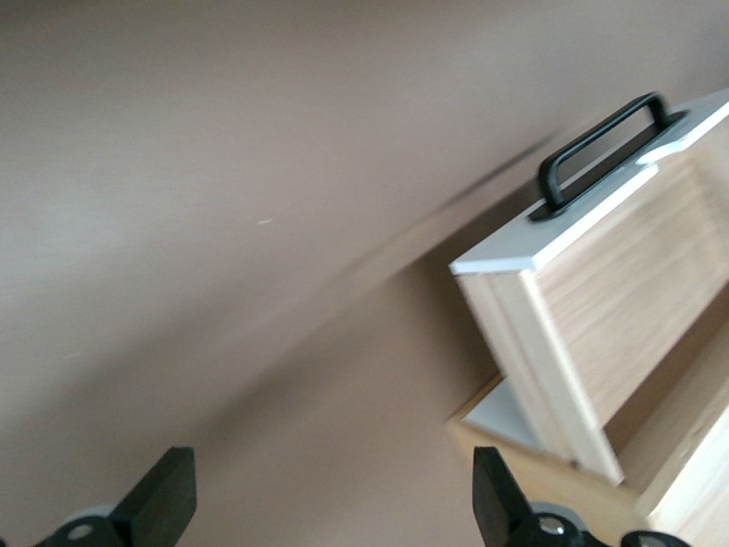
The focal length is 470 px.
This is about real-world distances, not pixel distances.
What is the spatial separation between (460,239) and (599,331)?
0.16 m

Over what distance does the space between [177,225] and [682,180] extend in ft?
1.61

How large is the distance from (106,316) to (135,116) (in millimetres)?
143

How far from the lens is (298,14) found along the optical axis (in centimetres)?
39.2

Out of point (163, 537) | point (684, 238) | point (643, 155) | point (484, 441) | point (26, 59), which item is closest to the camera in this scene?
point (163, 537)

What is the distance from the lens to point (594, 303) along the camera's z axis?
428 millimetres

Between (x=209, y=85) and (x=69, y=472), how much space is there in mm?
295

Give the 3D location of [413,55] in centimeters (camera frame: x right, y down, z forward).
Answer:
(4.6, -20.6, 44.6)

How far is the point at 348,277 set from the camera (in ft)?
1.38

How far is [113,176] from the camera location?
330mm

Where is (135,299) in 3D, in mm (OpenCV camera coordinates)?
(-165, 19, 339)

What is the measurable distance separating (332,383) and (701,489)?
287 mm

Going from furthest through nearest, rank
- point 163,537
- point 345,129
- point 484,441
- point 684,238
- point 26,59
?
point 684,238
point 484,441
point 345,129
point 26,59
point 163,537

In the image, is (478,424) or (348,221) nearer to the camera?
(348,221)

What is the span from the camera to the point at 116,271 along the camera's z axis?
333mm

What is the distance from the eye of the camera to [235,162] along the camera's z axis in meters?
0.37

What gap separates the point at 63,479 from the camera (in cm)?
32.0

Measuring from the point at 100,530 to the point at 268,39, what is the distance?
0.37 m

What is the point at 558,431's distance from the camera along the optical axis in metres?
0.36

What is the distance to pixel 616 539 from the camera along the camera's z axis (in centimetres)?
34.4

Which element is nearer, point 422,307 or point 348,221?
point 348,221

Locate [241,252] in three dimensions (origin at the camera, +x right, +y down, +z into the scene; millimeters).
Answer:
(-98, -16, 375)

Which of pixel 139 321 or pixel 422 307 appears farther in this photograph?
pixel 422 307
